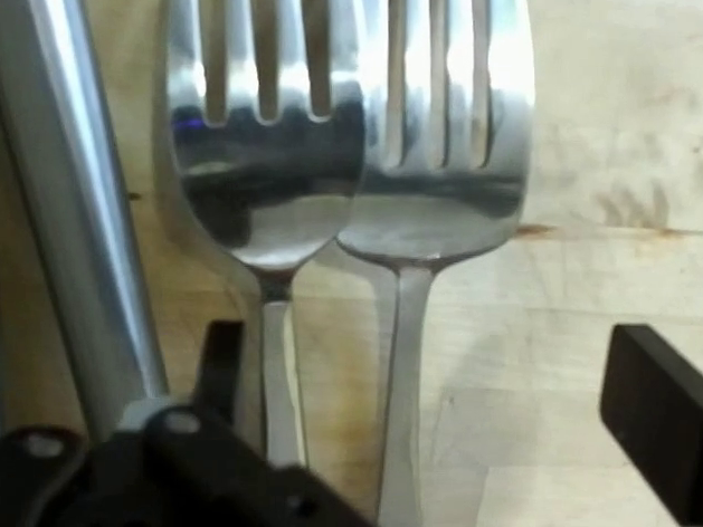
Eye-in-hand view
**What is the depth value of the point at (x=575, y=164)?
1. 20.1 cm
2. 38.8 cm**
1. 20.1 cm

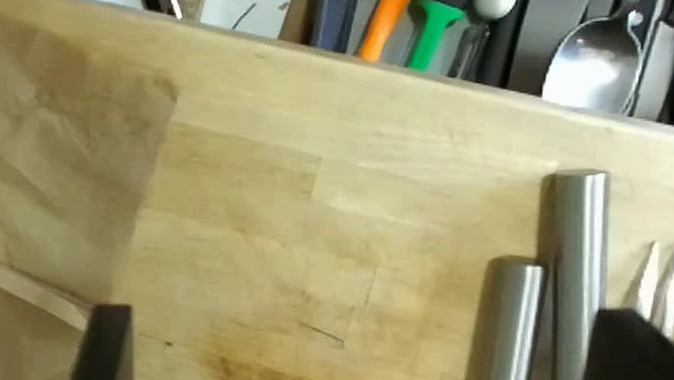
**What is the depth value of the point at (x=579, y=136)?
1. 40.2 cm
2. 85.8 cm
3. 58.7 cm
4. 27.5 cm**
1. 40.2 cm

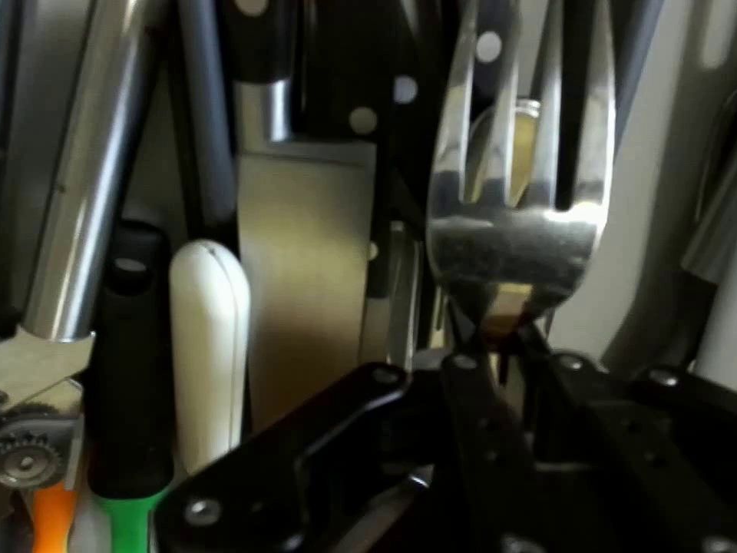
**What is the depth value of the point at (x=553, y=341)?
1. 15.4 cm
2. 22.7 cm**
2. 22.7 cm

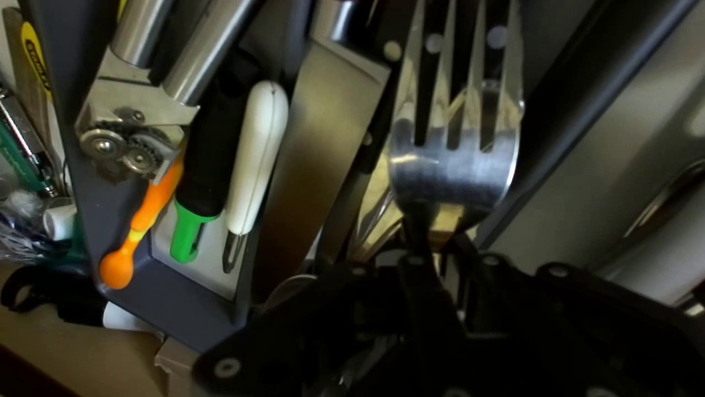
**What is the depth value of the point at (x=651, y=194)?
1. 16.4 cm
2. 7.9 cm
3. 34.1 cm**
1. 16.4 cm

